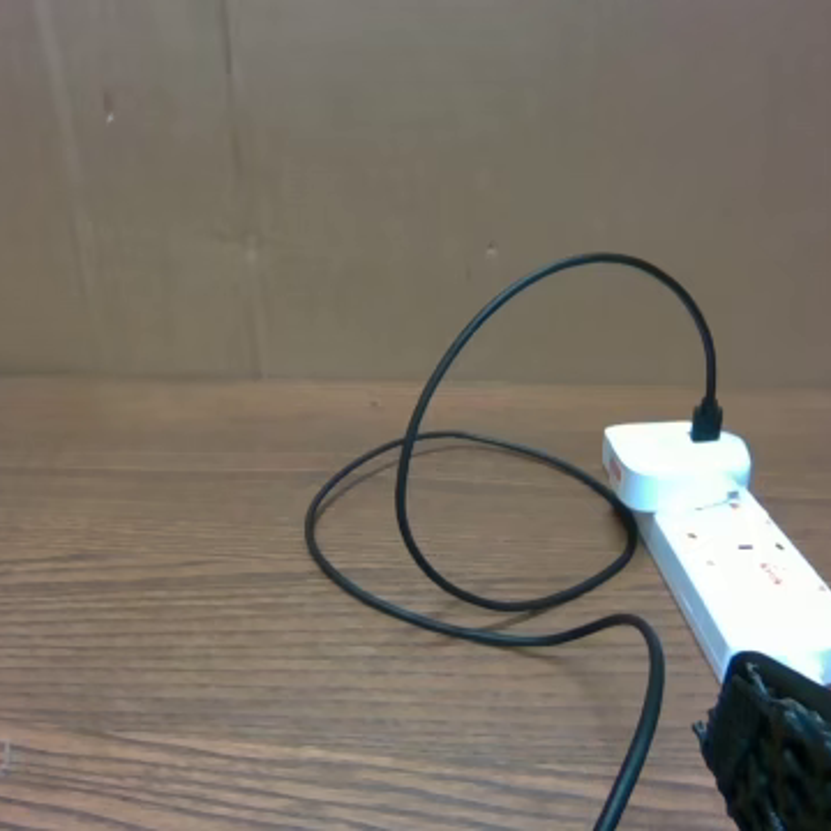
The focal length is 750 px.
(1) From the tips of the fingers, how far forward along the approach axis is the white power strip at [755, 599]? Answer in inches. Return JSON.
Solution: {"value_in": 7.9}
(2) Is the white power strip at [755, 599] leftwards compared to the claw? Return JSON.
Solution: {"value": false}
